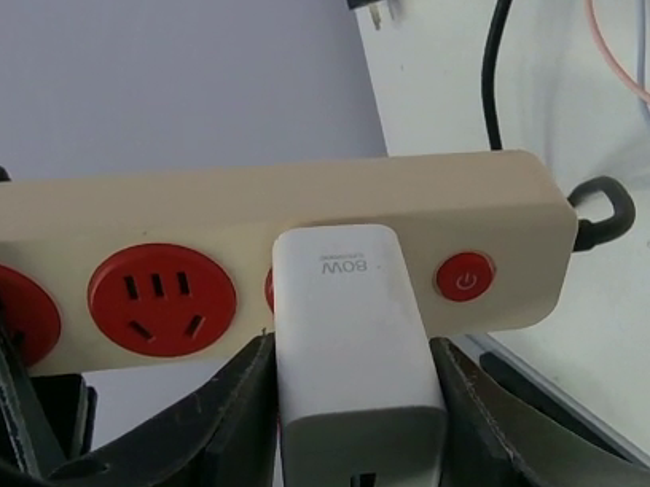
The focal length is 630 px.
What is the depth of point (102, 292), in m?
0.151
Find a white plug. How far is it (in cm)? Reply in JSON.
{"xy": [362, 411], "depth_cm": 11.4}
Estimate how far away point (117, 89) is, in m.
0.563
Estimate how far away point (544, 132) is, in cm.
36.8
